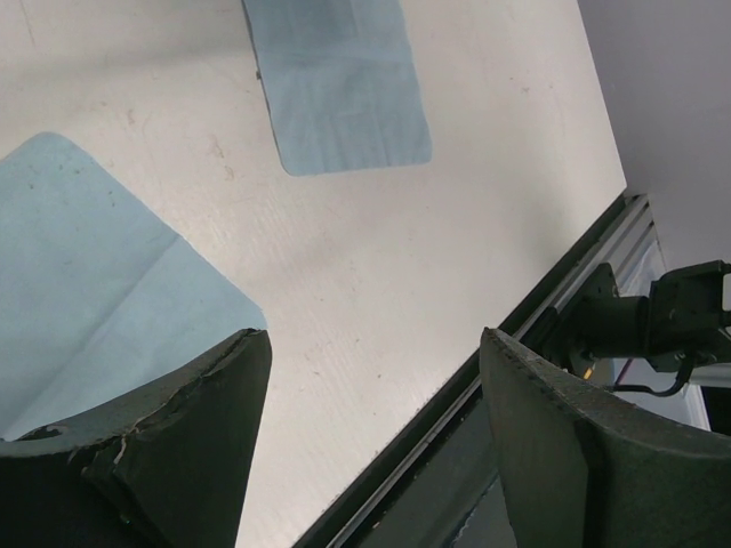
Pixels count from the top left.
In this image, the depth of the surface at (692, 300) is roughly 415 mm.
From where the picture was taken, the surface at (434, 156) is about 376 mm away.
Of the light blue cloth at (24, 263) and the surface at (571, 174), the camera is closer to the light blue cloth at (24, 263).
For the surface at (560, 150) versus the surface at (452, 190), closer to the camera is the surface at (452, 190).
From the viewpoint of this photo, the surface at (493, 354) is 131 mm away.
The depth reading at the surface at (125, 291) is 219 mm.
